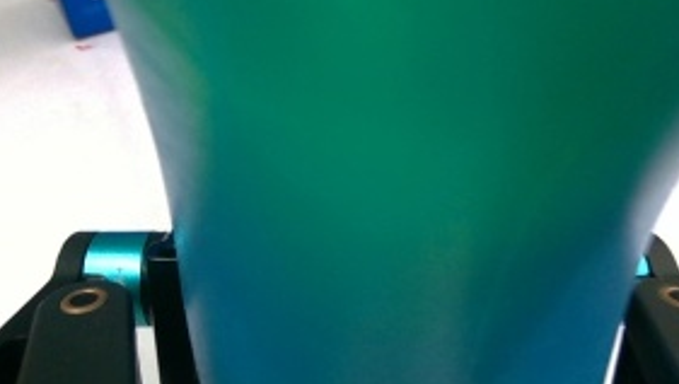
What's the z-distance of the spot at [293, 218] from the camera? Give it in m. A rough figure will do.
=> 0.05 meters
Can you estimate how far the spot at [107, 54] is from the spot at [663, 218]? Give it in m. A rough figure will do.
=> 0.32 meters
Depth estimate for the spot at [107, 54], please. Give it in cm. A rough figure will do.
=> 33 centimeters
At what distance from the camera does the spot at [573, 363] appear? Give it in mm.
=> 67 millimeters
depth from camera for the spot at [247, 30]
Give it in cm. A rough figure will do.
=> 4 centimeters
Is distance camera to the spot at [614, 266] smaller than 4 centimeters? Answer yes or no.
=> no
